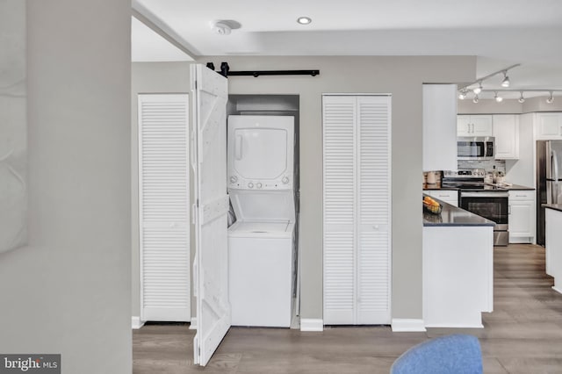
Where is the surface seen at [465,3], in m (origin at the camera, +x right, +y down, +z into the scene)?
(1.14, -1.12, 2.47)

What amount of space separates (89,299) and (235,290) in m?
2.36

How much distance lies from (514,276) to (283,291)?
3.29 meters

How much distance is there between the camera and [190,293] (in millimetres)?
3678

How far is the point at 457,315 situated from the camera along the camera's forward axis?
363cm

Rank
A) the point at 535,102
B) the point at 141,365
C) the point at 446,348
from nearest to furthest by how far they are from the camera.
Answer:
the point at 446,348 → the point at 141,365 → the point at 535,102

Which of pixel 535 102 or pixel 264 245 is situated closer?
pixel 264 245

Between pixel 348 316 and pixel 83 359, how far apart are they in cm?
272

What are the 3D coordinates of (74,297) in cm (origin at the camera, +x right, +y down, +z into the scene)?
(-65, 35, 126)

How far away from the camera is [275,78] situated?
3600 mm

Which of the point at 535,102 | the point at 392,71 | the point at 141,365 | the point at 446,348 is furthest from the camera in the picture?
the point at 535,102

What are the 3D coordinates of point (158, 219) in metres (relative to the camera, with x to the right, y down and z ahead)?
(-1.12, 0.30, 3.68)

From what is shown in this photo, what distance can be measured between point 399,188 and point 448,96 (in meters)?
0.94

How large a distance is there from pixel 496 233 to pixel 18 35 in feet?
23.6

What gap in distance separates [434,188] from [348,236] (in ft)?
12.0

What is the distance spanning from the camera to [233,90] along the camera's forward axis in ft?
11.9

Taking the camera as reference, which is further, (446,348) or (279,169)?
(279,169)

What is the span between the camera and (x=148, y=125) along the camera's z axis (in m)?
3.62

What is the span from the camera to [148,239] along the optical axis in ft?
12.1

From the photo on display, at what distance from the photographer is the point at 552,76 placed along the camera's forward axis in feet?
15.7

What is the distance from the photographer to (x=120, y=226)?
157cm

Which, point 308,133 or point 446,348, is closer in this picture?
point 446,348

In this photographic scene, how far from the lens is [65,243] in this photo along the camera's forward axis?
4.03ft
